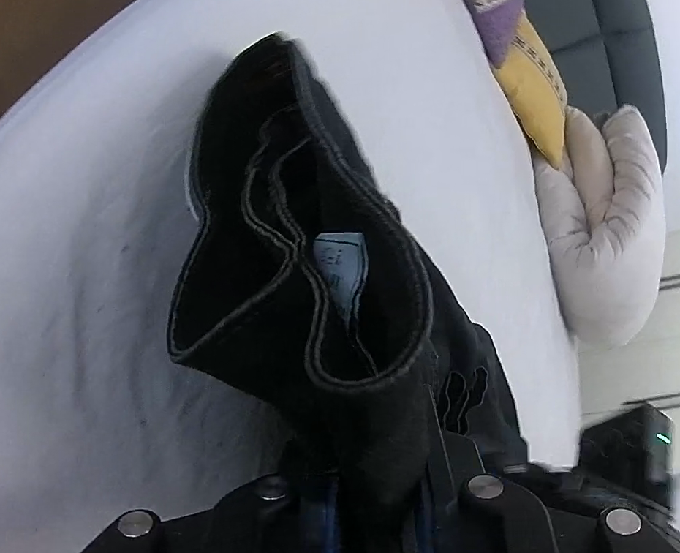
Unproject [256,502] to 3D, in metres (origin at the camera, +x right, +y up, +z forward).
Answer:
(-0.015, -0.040, 0.072)

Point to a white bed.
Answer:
(26, 325)

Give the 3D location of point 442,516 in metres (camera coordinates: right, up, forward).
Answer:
(0.017, -0.042, 0.070)

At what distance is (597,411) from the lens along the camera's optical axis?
2.47 m

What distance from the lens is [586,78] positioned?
1.79 meters

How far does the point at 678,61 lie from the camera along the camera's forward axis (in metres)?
1.57

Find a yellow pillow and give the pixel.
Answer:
(531,99)

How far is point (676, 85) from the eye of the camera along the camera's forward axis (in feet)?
5.49

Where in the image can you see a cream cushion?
(611, 223)

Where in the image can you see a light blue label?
[341,263]

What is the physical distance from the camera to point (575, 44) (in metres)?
1.66

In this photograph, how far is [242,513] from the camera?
69mm

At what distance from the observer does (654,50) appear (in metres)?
1.53

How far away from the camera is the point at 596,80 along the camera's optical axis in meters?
1.78
